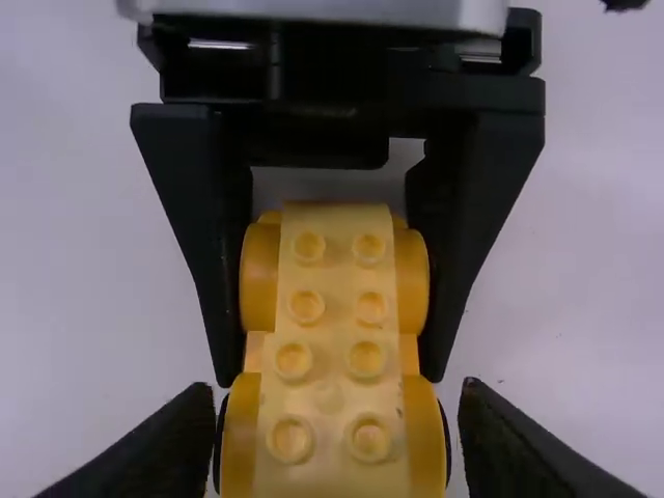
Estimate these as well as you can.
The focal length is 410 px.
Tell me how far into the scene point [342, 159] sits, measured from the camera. 14.8 cm
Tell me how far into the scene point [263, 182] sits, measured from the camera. 16.8 cm
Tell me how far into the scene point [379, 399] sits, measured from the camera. 9.3 cm
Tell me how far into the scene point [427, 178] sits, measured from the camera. 13.4 cm
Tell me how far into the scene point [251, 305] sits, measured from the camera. 10.8 cm
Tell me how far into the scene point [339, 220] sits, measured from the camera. 11.4 cm
